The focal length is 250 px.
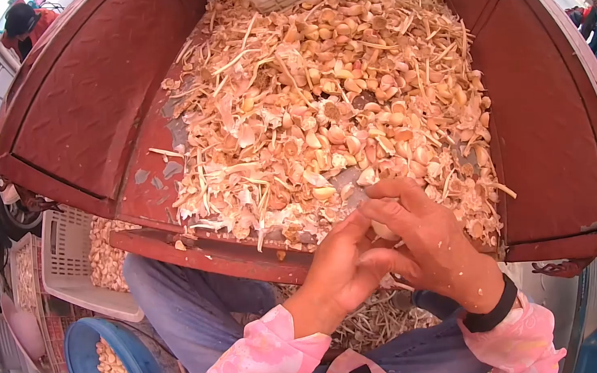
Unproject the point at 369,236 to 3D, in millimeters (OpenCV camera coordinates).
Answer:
(77, 54, 258)

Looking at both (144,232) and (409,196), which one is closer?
(409,196)

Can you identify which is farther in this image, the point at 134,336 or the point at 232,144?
the point at 134,336

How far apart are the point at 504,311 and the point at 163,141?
49.5 cm

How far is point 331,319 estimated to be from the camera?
20.1 cm

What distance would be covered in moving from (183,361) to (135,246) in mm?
226

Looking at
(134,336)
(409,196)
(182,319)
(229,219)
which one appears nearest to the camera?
(409,196)

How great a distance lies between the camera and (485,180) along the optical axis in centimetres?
30.9

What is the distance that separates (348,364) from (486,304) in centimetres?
25.8

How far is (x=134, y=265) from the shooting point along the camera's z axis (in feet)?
1.109

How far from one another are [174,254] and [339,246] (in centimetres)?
22.3

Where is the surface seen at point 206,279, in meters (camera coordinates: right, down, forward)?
(-0.182, 0.178, 0.436)

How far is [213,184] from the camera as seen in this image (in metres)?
0.305

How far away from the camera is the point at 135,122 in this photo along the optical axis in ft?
1.088

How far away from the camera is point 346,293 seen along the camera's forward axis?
204 millimetres

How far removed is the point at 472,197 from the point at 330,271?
253mm

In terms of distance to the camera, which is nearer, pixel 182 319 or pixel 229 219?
pixel 229 219

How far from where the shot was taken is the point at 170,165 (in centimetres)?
33.7

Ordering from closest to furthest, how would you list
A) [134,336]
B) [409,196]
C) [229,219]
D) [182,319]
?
[409,196]
[229,219]
[182,319]
[134,336]

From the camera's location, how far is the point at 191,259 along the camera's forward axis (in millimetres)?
297

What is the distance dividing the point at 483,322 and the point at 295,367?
0.192 m

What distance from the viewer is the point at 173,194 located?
0.322 metres

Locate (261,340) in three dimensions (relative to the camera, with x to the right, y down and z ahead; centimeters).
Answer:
(-3.6, 14.4, 19.9)
